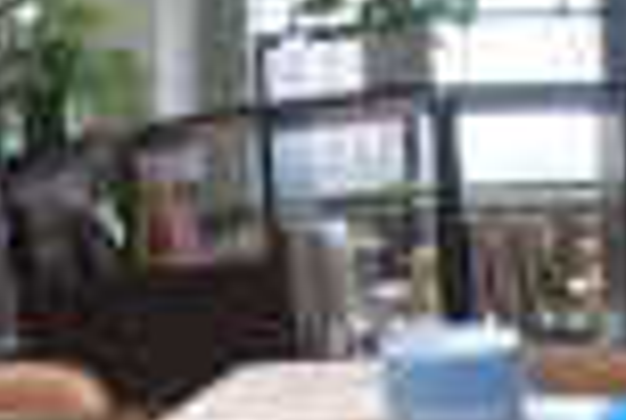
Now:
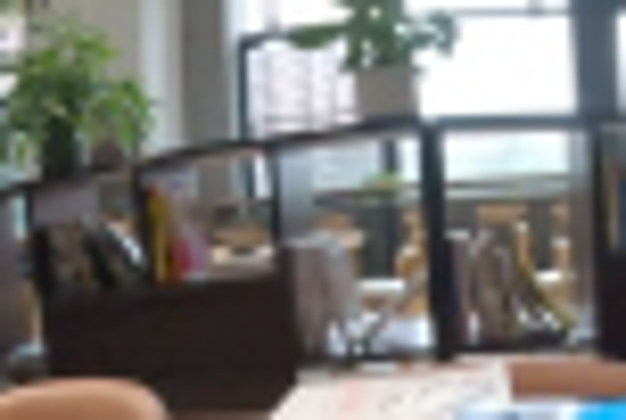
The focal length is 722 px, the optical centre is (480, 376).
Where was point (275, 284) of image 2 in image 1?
[269, 271]
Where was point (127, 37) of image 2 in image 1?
[142, 32]
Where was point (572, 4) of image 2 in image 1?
[602, 5]
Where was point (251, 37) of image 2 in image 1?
[269, 36]
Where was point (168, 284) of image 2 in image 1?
[151, 269]
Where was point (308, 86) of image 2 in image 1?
[329, 86]
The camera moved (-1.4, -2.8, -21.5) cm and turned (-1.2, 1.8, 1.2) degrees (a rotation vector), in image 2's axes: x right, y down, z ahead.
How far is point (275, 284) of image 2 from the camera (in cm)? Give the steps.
In image 1: (269, 271)
Lens distortion: too large to triangulate
Depth by eye: about 172.2 cm
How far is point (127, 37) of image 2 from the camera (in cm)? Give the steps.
In image 1: (142, 32)
Lens distortion: too large to triangulate
Depth by eye: about 514.7 cm
